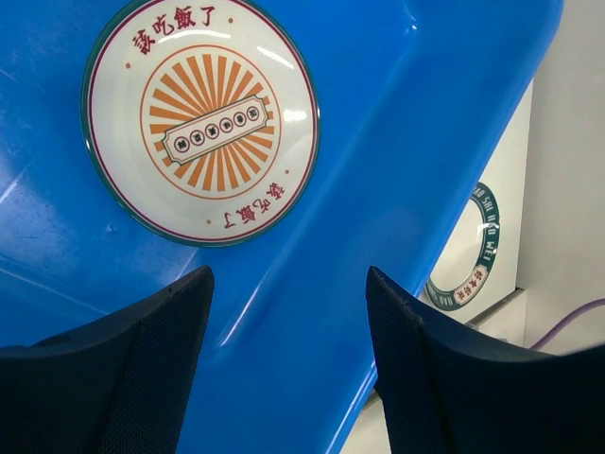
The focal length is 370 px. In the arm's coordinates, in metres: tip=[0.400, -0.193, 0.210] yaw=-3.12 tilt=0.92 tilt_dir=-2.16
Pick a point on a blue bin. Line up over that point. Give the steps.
Blue bin: at (421, 80)
Spot straight below the gripper: (160, 220)
Offset right in the image ≈ 0.261 m
Offset up in the image ≈ 0.131 m
Image right, in the arm's axes = (cos(yaw), sin(yaw)) = (cos(-3.12), sin(-3.12)) = (-1.000, -0.022)
Image up, in the arm's axes = (-sin(yaw), cos(yaw)) = (0.022, -1.000)
Move = offset right × image right + offset up × image up = 0.261 × (-1.000, -0.022) + 0.131 × (0.022, -1.000) = (-0.258, -0.137) m
Target = tip + move = (0.400, -0.193) + (-0.258, -0.137) = (0.142, -0.330) m
Distance to move = √((-0.258)² + (-0.137)²) = 0.292 m
Already lined up (within 0.02 m)? 0.292 ≥ 0.02, so no
